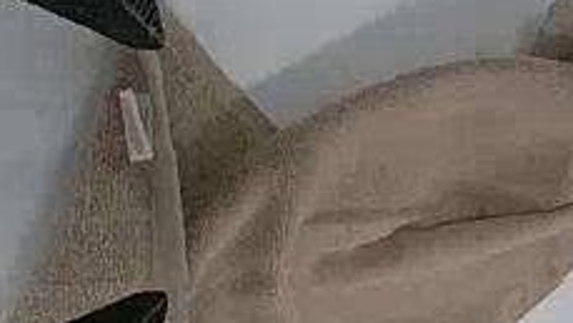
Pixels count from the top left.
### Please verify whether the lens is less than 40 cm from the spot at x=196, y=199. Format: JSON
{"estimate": true}

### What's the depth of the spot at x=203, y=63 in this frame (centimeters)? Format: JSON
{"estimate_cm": 26.1}

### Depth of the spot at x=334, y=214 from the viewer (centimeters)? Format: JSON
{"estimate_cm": 29.3}

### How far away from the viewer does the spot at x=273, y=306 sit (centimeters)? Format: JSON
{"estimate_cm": 28.2}

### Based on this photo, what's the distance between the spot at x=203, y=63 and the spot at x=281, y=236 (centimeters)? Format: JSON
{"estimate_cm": 9.0}

